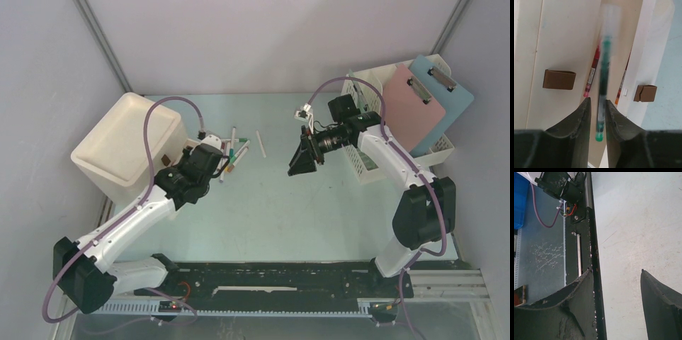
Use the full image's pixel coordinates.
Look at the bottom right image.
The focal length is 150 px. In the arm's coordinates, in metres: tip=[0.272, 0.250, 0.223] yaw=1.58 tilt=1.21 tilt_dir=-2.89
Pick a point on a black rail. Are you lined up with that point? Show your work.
Black rail: pixel (591, 224)
Going straight down, the gripper lands at: (670, 283)
Offset right in the image ≈ -0.239 m
Offset up in the image ≈ 0.201 m
Image right, in the arm's axes = (cos(yaw), sin(yaw)) = (cos(1.58), sin(1.58)) = (-0.009, 1.000)
Image up, in the arm's axes = (-sin(yaw), cos(yaw)) = (-1.000, -0.009)
Move = offset right × image right + offset up × image up = -0.239 × (-0.009, 1.000) + 0.201 × (-1.000, -0.009) = (-0.199, -0.241) m
New position = tip + move = (0.272, 0.250) + (-0.199, -0.241) = (0.073, 0.009) m
Length of the move = √((-0.199)² + (-0.241)²) = 0.313 m
Lined up (within 0.02 m)? 0.313 ≥ 0.02, so no
